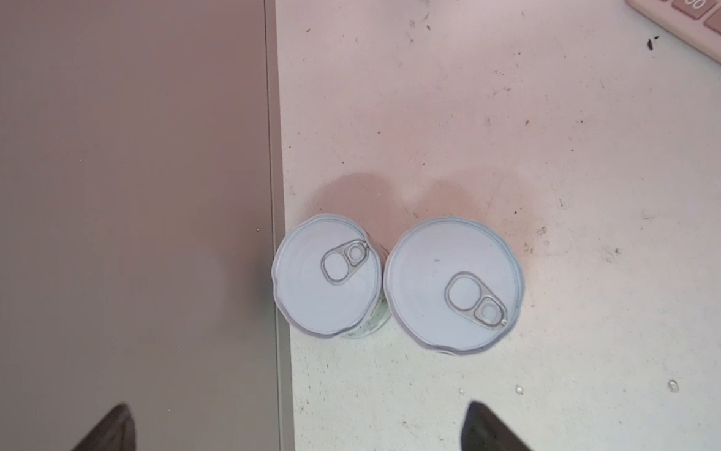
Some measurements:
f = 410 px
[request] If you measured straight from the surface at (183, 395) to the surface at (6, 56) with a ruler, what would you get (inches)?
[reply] Roughly 6.2 in
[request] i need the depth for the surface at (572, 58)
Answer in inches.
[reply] Roughly 12.7 in
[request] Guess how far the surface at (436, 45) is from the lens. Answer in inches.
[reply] Roughly 13.9 in
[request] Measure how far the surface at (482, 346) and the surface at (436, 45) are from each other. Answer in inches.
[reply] Roughly 9.1 in
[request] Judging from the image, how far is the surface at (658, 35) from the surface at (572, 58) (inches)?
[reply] Roughly 2.0 in
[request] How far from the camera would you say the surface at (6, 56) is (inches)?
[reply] Roughly 4.8 in
